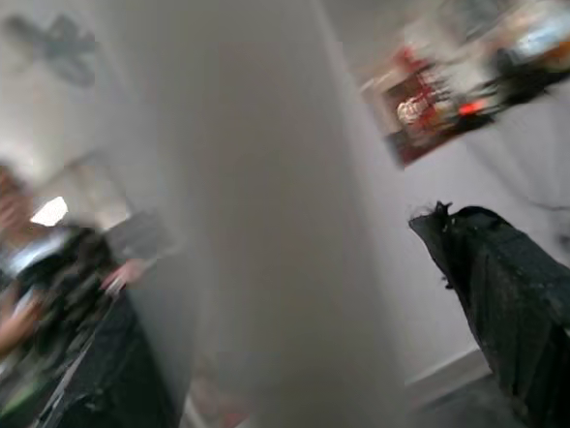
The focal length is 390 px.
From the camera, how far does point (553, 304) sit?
0.202ft

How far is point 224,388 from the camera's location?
3.70 inches

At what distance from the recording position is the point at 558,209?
0.85 meters

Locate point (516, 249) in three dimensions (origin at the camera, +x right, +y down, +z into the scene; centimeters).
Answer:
(4.4, 0.7, 7.5)

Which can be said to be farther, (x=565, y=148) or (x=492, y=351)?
(x=565, y=148)

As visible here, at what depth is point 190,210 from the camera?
9.4 centimetres

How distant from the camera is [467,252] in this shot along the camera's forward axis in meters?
0.09

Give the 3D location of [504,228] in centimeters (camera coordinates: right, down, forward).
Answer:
(4.7, 0.3, 8.4)

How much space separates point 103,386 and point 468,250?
2.92 inches

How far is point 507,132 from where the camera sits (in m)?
0.84

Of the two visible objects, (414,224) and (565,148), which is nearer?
(414,224)

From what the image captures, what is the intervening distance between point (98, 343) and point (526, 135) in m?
0.97

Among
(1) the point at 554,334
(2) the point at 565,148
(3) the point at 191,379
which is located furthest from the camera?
(2) the point at 565,148

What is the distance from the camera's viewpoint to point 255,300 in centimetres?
9.6

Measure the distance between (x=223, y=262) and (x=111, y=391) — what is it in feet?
0.12

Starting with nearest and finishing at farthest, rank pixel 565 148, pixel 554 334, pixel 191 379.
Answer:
pixel 554 334 < pixel 191 379 < pixel 565 148

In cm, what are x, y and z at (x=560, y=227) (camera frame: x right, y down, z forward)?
(59.8, 2.8, 85.5)

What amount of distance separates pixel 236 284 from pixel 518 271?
0.06m

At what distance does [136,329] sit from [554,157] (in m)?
0.99

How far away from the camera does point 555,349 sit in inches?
2.41

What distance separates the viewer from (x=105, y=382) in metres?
0.06

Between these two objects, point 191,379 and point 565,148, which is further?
point 565,148
